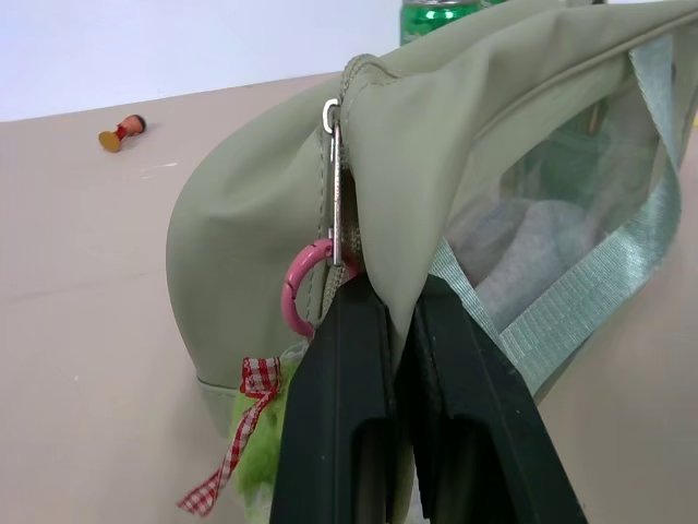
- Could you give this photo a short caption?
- Gripper pinching a sage green zippered bag
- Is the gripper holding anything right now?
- Yes, its black jaws are pinching the fabric of a grayish-green bag near the zipper.
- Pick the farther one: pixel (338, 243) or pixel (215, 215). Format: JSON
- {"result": "pixel (215, 215)"}
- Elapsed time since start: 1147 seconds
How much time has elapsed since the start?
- 1147 seconds have elapsed since the start.
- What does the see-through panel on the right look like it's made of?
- It looks like clear, flexible plastic.
